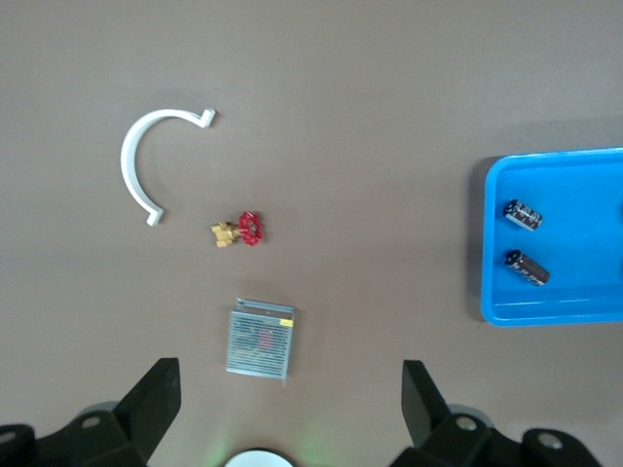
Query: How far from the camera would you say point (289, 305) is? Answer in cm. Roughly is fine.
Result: 63 cm or so.
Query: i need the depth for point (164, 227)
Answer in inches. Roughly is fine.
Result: I'd say 24 in.
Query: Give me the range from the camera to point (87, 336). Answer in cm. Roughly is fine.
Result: 66 cm or so.
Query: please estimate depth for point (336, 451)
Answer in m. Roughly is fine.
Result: Point (336, 451) sits about 0.69 m away.
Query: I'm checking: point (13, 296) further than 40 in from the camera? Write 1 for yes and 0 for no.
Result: 0
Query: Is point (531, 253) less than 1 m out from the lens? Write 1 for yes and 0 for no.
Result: 1
